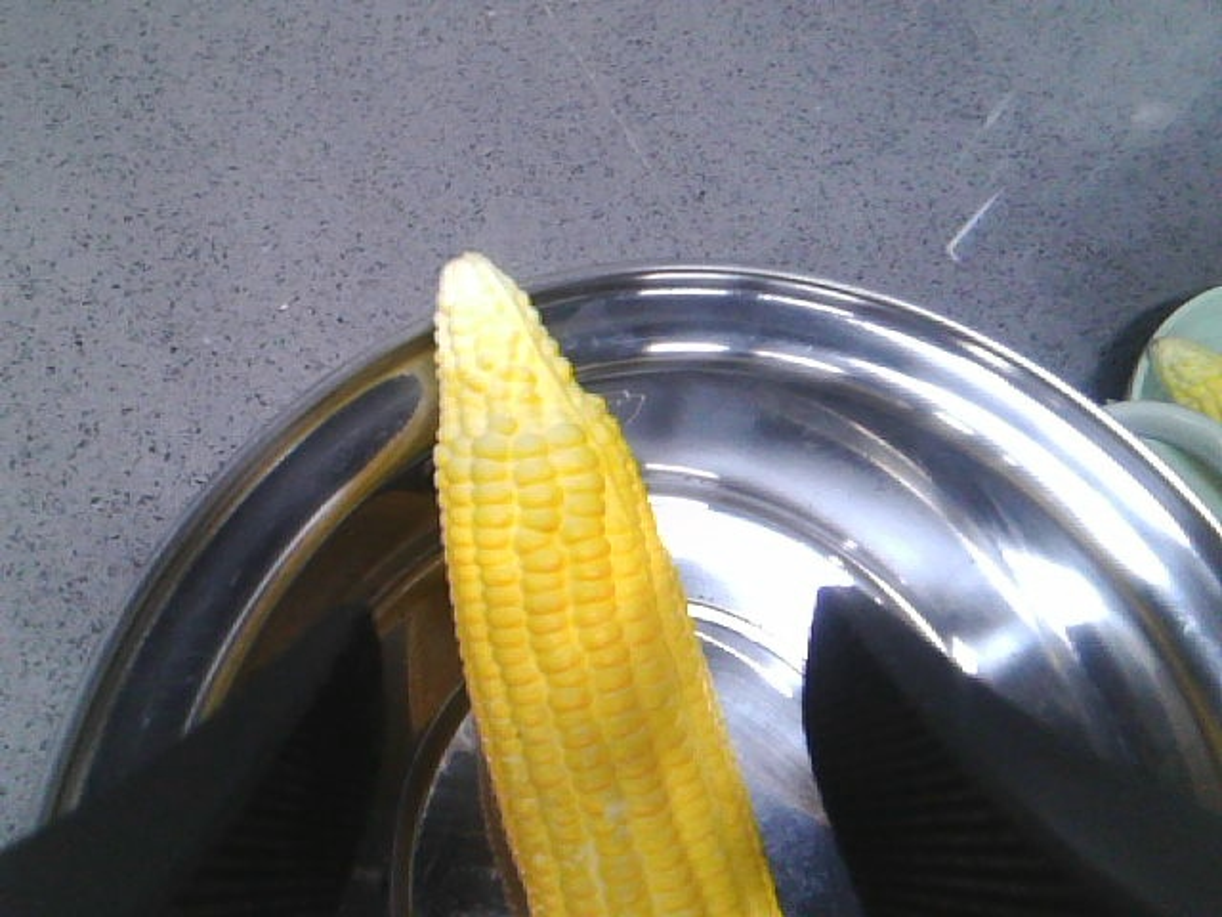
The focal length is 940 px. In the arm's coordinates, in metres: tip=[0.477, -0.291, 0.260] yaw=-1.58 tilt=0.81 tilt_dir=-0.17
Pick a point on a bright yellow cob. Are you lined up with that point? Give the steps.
Bright yellow cob: pixel (617, 782)
Going straight down, the gripper lands at: (549, 690)
Gap right in the picture ≈ 0.012 m
Gap up in the picture ≈ -0.013 m
Picture right, in the arm's axes = (cos(yaw), sin(yaw)) = (cos(-1.58), sin(-1.58)) = (-0.009, -1.000)
Picture up, in the arm's axes = (-sin(yaw), cos(yaw)) = (1.000, -0.009)
Move = gap right · picture right + gap up · picture up = 0.012 · (-0.009, -1.000) + (-0.013) · (1.000, -0.009) = (-0.013, -0.012) m
Target = tip + move = (0.477, -0.291) + (-0.013, -0.012) = (0.464, -0.303) m
Distance to move = √((-0.013)² + (-0.012)²) = 0.018 m
Lined up (within 0.02 m)? 0.018 < 0.02, so yes
